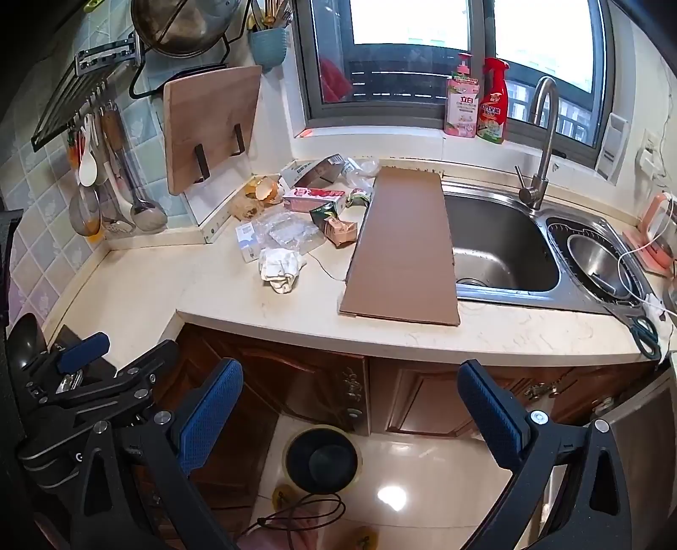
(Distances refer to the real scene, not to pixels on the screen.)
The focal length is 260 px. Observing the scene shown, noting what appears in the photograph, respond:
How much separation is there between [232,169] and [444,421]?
914mm

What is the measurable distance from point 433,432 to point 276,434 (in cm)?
63.4

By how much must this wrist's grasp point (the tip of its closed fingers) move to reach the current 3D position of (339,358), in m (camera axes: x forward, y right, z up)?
(0.266, -0.014, -0.067)

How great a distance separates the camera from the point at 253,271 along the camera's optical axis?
1.464ft

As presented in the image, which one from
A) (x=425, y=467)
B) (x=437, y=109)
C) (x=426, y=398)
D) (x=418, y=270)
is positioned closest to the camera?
(x=418, y=270)

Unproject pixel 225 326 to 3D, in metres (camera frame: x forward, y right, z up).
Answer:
(0.392, -0.199, -0.057)

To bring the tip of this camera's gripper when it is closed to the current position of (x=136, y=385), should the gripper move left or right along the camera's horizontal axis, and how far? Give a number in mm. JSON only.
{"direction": "left", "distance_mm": 100}

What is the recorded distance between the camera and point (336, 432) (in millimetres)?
749

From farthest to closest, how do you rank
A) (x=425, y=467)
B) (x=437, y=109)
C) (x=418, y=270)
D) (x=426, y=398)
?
(x=425, y=467), (x=437, y=109), (x=426, y=398), (x=418, y=270)

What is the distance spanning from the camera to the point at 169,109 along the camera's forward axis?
0.872 feet

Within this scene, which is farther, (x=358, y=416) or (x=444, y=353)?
(x=358, y=416)

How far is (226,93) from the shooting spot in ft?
1.254

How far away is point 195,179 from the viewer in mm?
437

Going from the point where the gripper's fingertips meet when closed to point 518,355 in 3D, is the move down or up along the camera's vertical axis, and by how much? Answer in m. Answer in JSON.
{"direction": "down", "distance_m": 0.054}

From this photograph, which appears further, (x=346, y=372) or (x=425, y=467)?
(x=425, y=467)

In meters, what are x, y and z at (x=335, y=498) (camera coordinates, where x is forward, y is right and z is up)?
(0.768, -0.045, -0.791)

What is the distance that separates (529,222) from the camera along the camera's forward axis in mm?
563

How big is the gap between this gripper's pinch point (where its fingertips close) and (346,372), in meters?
0.323

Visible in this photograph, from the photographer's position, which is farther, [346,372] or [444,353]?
[346,372]

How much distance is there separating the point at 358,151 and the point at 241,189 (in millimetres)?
353

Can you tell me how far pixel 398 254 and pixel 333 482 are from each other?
0.896 meters

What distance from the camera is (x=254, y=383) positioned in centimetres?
66.9

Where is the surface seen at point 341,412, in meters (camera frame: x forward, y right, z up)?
(0.671, -0.015, -0.335)

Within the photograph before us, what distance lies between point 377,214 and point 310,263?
0.599 ft

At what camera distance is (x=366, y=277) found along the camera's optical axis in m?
0.404

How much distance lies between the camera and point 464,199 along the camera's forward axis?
0.633 metres

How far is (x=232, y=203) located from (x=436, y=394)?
25.60 inches
